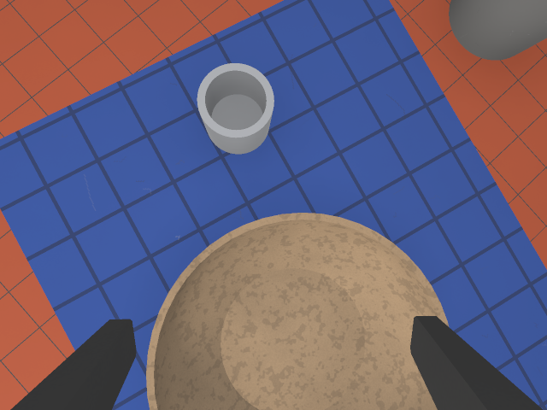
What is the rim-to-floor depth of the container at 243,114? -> About 0.029m
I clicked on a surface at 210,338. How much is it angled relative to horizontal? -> About 37°
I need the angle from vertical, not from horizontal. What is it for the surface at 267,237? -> About 32°
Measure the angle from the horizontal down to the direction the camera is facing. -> About 84°
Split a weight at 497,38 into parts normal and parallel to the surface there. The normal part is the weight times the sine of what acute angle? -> About 4°
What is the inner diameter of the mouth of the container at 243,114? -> About 0.028m
